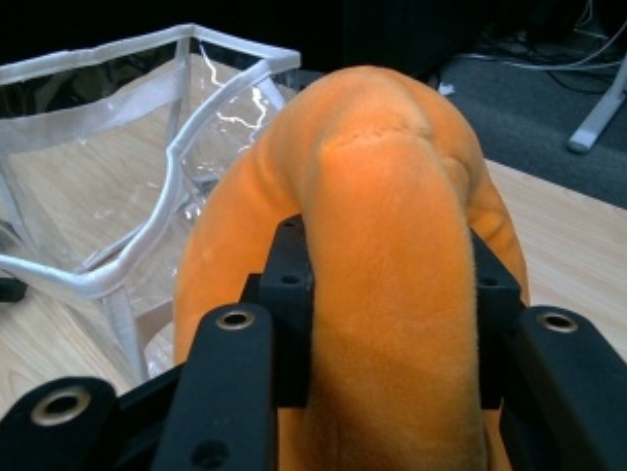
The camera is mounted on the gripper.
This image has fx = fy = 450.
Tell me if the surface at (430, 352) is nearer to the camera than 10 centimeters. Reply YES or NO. YES
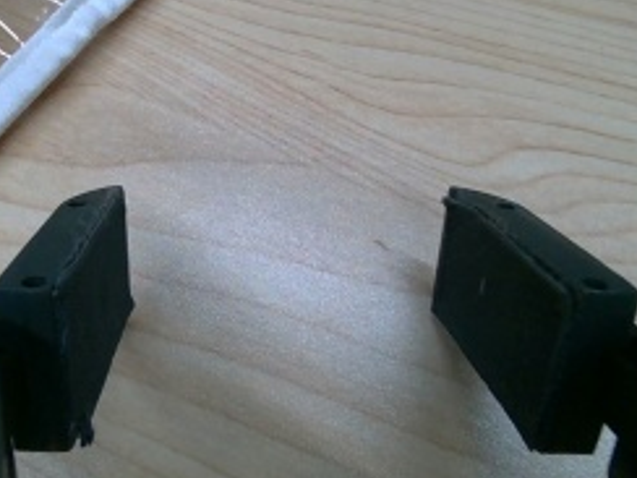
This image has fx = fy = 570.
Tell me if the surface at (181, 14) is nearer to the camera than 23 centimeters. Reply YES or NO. YES
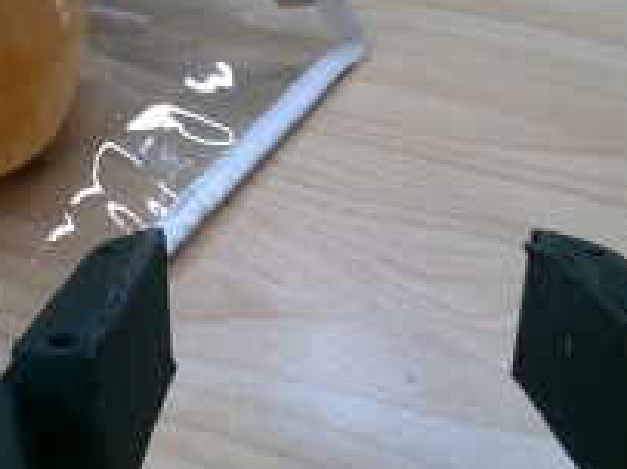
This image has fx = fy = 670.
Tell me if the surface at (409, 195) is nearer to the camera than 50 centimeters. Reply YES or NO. YES
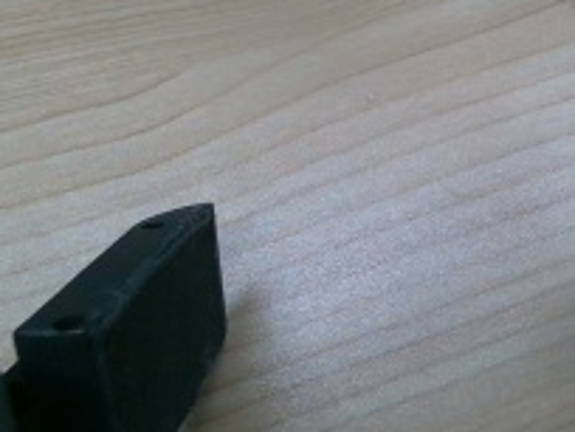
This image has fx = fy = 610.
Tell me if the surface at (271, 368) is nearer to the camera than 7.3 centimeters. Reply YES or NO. NO
